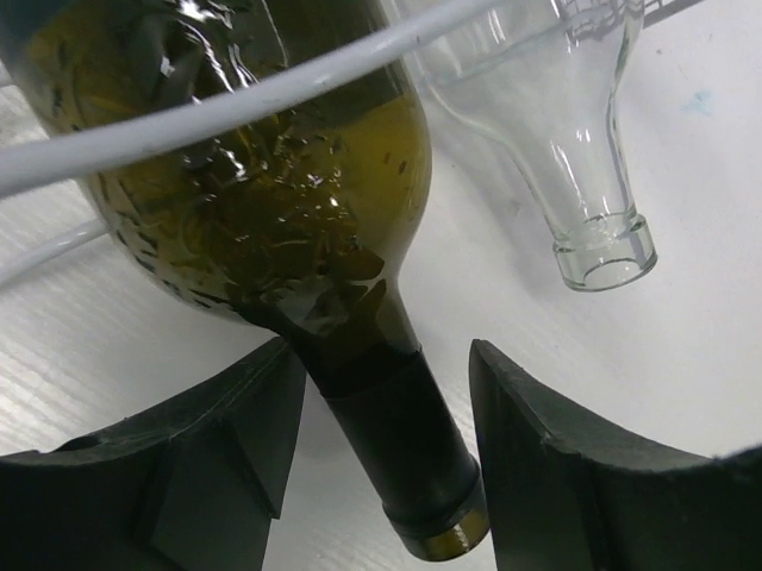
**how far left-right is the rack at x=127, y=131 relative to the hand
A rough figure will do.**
left 4 cm

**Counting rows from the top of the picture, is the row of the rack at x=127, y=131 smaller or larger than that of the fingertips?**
smaller

